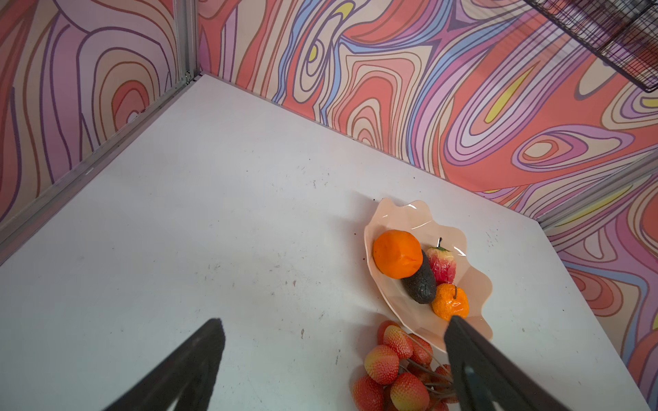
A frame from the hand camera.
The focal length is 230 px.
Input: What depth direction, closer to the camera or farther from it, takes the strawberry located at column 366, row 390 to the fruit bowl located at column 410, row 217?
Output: Farther
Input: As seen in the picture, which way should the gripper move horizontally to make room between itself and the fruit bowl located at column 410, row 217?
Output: Left
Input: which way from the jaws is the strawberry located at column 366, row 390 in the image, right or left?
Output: Right
